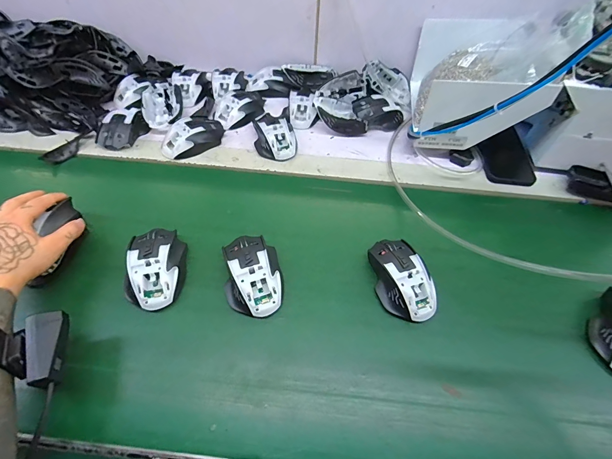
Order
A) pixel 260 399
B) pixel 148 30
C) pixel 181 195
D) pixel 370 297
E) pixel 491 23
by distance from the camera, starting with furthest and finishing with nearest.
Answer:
pixel 148 30 → pixel 491 23 → pixel 181 195 → pixel 370 297 → pixel 260 399

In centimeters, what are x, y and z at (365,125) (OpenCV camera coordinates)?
(11.3, -19.6, 59.8)

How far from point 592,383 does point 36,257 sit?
667 millimetres

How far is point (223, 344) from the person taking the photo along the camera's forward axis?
0.39 metres

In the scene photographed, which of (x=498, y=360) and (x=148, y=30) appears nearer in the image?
(x=498, y=360)

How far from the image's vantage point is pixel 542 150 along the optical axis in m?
0.55

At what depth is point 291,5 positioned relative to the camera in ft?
1.95

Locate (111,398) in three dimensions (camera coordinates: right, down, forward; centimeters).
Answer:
(-21.3, 18.6, 34.9)

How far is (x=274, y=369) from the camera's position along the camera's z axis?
37.1 cm

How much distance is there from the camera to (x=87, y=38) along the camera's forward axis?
2.085ft

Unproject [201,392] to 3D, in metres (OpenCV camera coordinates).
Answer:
(-0.118, 0.184, 0.358)

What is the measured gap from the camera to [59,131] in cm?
58.8

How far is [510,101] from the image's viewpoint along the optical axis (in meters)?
0.38

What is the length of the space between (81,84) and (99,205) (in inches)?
11.25

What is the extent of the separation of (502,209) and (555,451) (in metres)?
0.34

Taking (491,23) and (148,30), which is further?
(148,30)

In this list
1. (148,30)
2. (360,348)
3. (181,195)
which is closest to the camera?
(360,348)

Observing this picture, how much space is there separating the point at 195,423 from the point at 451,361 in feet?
0.99

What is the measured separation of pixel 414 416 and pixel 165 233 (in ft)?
1.28

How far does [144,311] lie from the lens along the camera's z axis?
404mm

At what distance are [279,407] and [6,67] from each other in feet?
2.42

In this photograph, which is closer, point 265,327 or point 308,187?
point 265,327

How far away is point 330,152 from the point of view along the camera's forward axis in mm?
584
